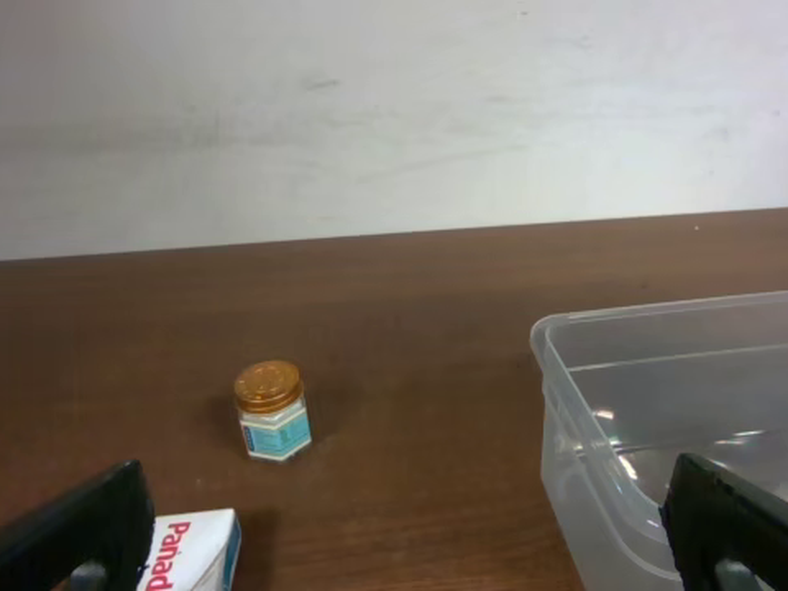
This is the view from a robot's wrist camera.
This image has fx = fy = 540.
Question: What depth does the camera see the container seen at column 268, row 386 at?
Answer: ~308 mm

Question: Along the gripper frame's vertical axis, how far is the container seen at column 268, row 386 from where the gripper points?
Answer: 110 mm down

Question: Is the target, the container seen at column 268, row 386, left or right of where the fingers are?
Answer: left

